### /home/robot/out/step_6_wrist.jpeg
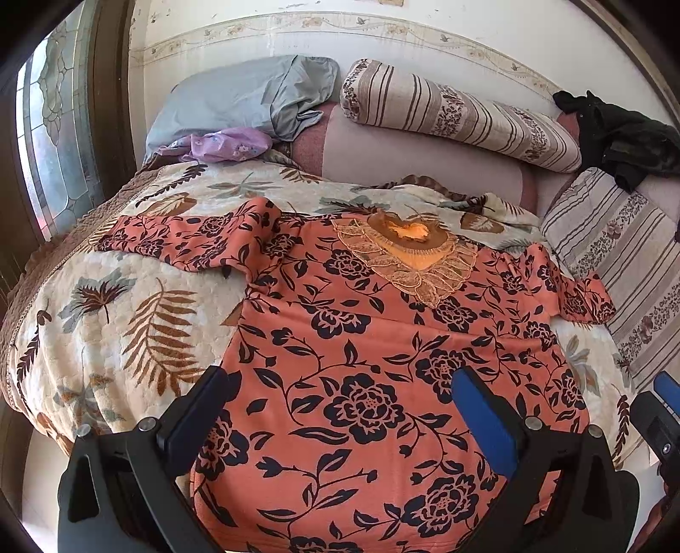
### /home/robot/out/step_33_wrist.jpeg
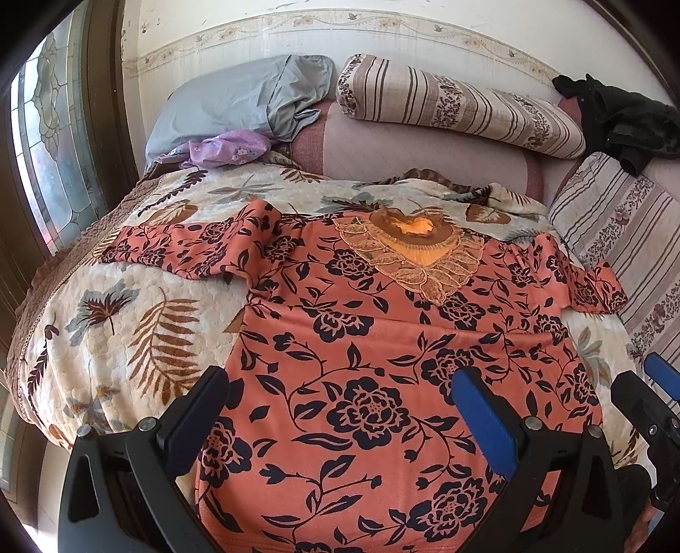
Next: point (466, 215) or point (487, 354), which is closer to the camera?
point (487, 354)
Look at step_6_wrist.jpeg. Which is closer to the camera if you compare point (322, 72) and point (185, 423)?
point (185, 423)
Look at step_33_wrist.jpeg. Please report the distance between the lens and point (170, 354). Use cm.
24.5 cm
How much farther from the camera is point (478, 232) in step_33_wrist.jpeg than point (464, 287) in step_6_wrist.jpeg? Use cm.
10.4 cm
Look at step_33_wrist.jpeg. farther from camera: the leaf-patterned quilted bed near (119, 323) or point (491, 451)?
the leaf-patterned quilted bed near (119, 323)
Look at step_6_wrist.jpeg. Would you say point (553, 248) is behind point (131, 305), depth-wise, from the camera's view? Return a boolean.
true
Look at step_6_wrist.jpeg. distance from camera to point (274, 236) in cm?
41.7 cm
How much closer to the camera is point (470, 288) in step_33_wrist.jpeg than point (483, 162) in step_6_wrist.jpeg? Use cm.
24.4 cm
